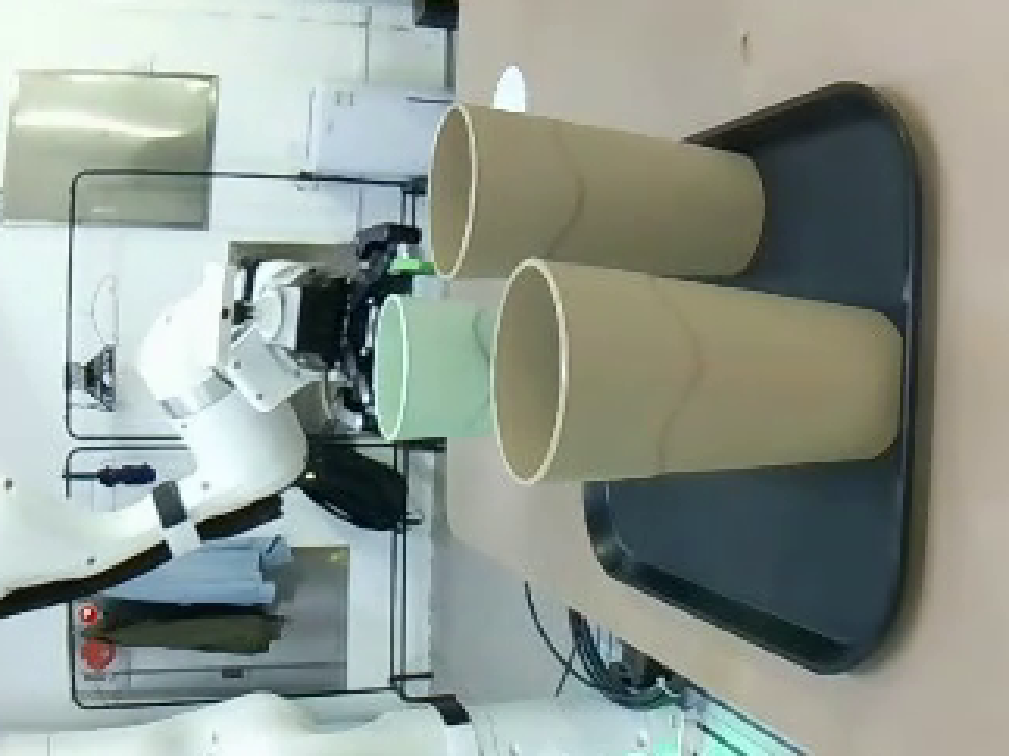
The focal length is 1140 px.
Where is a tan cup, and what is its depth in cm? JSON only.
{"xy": [629, 376], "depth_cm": 39.8}
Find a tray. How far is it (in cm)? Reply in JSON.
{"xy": [788, 557], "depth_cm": 54.5}
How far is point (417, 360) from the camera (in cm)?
62.7
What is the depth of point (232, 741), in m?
0.903
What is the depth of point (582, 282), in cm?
40.6
